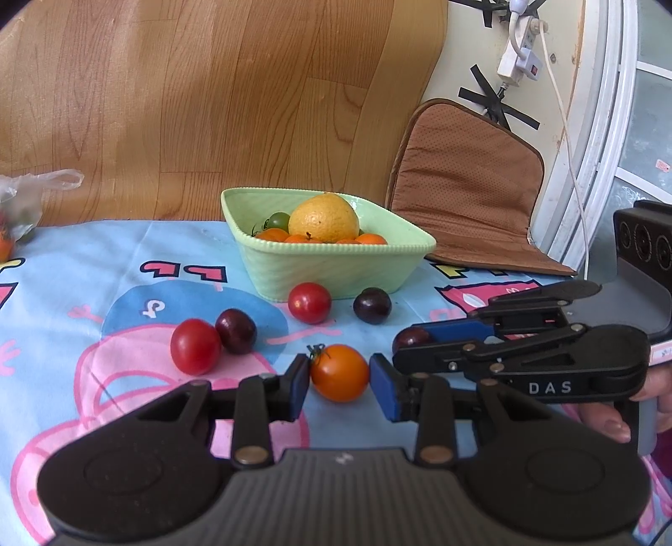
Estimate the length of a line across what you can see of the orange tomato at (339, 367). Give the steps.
Physical span ≈ 3.0 cm
Opposite edges: (337, 344), (342, 402)
Span in the image = √((342 - 337)² + (402 - 344)²) = 58 px
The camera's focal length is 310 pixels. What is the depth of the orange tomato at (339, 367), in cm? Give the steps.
Distance from the camera = focal length · physical span / span in the image = 310 · 3.0 / 58 = 16.0 cm
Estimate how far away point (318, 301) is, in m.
0.204
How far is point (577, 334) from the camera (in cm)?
12.4
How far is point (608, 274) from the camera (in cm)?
48.5
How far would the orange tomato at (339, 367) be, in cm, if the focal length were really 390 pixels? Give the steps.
Distance from the camera = focal length · physical span / span in the image = 390 · 3.0 / 58 = 20.2 cm
